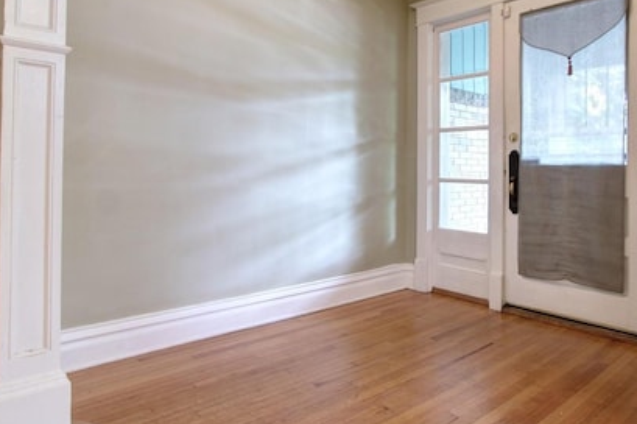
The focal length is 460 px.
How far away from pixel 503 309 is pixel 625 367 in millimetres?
942

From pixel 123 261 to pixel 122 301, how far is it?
20cm

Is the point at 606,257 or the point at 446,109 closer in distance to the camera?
the point at 606,257

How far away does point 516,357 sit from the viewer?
228cm

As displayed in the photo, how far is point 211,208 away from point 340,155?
3.34 ft

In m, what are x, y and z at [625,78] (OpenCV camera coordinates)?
(1.73, -0.75, 2.34)

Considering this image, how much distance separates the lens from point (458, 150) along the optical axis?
3352 millimetres

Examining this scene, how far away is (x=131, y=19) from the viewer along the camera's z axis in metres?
2.37

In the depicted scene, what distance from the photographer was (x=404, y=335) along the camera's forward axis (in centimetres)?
265

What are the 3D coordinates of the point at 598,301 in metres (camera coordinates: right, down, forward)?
(1.64, 0.53, 2.58)

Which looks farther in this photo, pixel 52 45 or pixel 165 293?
pixel 165 293

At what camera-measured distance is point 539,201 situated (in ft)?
9.15

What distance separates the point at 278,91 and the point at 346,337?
1.54m

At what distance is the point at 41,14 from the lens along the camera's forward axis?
4.50ft

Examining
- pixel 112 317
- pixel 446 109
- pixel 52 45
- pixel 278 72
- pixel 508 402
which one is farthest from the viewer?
pixel 446 109

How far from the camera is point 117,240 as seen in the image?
2.44m

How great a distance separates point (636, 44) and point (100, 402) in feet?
10.2

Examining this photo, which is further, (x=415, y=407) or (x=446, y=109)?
(x=446, y=109)

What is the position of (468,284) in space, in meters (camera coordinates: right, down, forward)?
(1.10, 0.52, 3.31)

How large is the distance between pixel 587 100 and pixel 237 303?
2.38 metres

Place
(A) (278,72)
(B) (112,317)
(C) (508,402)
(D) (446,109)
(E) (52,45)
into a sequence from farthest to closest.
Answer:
(D) (446,109) → (A) (278,72) → (B) (112,317) → (C) (508,402) → (E) (52,45)

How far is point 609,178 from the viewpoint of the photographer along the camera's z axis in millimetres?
2452

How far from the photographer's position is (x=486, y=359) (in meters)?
2.28
